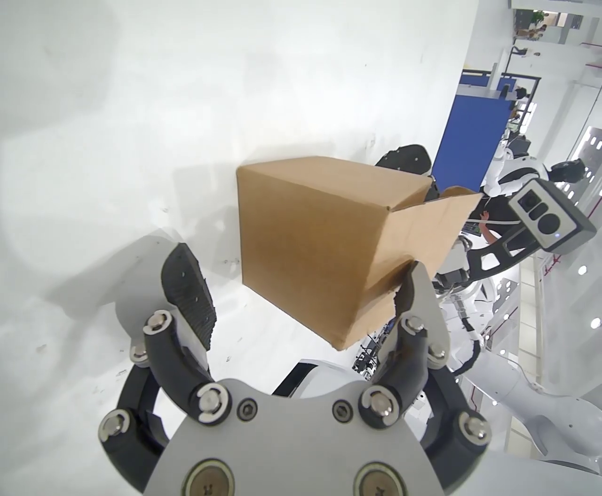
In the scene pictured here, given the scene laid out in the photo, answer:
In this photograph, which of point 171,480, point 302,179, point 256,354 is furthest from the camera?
point 256,354

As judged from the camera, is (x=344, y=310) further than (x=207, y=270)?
No

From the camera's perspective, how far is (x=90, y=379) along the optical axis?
0.097 meters

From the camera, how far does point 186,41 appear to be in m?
0.075

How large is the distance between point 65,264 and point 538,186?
0.332 m

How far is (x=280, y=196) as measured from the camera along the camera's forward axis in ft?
0.345

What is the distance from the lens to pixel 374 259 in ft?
0.290

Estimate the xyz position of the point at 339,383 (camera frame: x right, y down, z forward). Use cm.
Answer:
(9.8, 27.6, 47.4)

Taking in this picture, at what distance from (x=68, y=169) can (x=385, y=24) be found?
0.234 metres

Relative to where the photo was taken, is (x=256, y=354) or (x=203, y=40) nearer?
(x=203, y=40)

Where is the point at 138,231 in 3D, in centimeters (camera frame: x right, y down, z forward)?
(-6.4, -1.0, 9.1)

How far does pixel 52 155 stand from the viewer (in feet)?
0.201

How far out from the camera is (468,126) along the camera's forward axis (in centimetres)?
82.6

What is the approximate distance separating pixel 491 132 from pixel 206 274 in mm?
1139

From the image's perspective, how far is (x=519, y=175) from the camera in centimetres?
169.1

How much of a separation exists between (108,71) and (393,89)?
25.0cm

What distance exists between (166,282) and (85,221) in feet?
0.113

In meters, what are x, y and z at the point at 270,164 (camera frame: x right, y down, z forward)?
(-0.013, -0.050, 0.126)

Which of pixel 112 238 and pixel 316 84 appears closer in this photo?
pixel 112 238

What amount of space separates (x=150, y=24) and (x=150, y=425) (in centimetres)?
13.0

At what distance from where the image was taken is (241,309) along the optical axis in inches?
6.74

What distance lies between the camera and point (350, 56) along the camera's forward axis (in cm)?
15.0

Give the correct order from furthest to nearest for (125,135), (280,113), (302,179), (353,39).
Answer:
(353,39) → (280,113) → (302,179) → (125,135)
